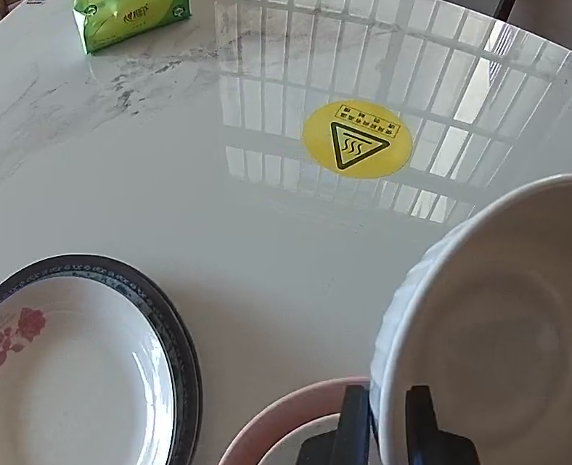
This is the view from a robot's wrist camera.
additional distance point (266, 127) beyond point (133, 322) - 133mm
more distant: point (159, 239) or point (248, 393) - point (159, 239)
nearer item, point (470, 384) vs point (23, 378) - point (470, 384)
